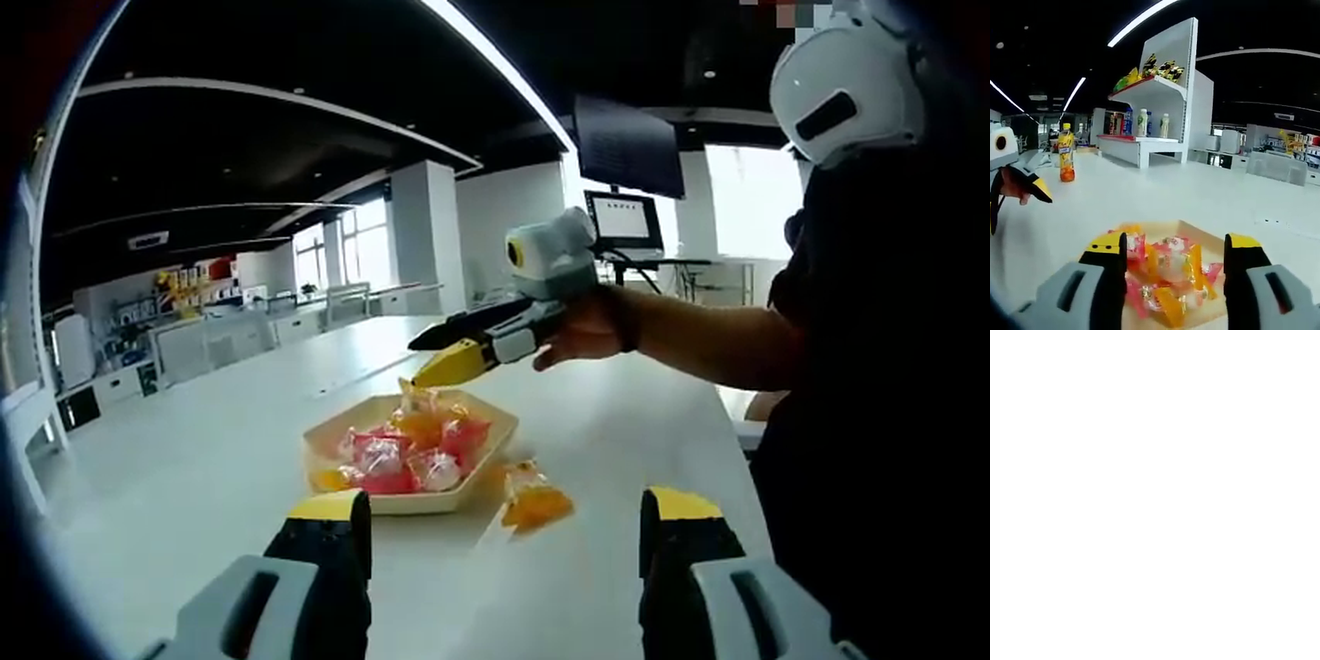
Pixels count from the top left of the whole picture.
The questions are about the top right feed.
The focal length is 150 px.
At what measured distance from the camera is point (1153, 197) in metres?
0.427

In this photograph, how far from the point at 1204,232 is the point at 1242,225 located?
0.137 metres

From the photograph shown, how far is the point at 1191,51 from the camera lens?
818 mm

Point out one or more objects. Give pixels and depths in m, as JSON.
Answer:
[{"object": "orange drink bottle", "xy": [1066, 152], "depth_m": 0.464}, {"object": "sweets", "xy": [1172, 272], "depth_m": 0.112}, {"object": "white display shelf", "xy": [1155, 96], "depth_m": 1.000}]

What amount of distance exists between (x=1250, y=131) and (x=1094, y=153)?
5.851 metres

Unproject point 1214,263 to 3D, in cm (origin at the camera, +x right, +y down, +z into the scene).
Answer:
(8.1, 14.6, 16.5)

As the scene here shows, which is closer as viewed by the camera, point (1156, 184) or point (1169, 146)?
point (1156, 184)

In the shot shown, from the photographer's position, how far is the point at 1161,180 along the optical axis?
59.3 cm

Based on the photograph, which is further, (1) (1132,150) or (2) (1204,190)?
(1) (1132,150)

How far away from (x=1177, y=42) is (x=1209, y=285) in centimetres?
139.1

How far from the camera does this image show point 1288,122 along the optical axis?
3.617 metres

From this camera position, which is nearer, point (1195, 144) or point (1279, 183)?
point (1279, 183)

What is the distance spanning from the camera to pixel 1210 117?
3.026m

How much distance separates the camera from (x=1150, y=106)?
1082 mm

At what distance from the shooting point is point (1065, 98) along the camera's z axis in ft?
15.409

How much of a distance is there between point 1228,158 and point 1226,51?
200.9cm

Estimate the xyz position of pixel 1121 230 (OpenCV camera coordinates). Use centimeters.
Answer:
(-5.7, 10.5, 21.6)

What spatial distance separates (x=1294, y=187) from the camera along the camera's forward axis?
0.506m
